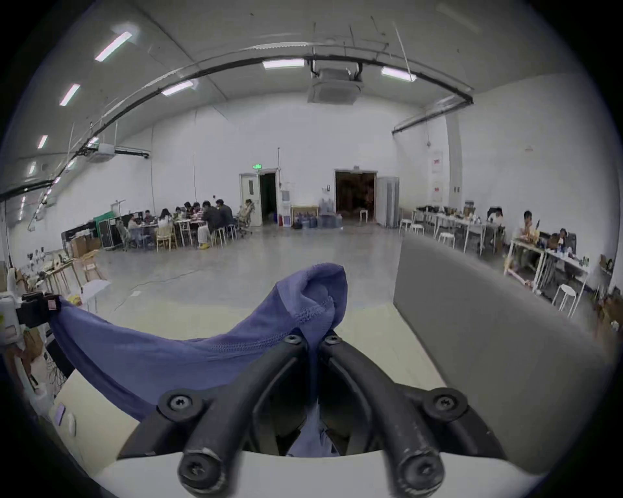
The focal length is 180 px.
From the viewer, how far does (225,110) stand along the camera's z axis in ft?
16.747

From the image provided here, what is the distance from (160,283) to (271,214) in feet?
16.577

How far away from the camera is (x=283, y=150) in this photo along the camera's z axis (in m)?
5.999

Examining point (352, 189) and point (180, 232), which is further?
point (352, 189)

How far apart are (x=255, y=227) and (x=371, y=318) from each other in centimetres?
634.8

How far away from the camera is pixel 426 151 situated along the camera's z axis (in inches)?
241.05

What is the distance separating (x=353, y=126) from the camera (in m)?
5.825

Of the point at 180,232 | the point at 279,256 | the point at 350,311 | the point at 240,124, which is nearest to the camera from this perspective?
the point at 350,311

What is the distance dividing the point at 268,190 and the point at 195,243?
3.283 meters

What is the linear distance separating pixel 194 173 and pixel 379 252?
23.466 feet

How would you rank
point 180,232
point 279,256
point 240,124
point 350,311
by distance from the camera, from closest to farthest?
point 350,311, point 279,256, point 180,232, point 240,124

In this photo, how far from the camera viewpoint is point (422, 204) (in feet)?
22.129

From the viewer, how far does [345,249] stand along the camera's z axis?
13.238 feet

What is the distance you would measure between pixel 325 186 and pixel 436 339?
644.1cm

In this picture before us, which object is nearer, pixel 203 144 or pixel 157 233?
pixel 157 233

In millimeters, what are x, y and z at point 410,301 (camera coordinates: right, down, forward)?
(545, 288, 895)

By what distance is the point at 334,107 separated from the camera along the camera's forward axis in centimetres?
555.6

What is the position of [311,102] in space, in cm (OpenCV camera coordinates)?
(-0.5, -314.8, 313.8)

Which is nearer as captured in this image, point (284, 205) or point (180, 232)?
point (180, 232)

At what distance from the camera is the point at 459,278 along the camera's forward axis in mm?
523

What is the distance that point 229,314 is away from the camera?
107.5 cm

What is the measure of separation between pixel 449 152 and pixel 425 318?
7.366m

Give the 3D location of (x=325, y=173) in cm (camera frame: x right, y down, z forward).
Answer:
(52.2, -273.5, 634.0)
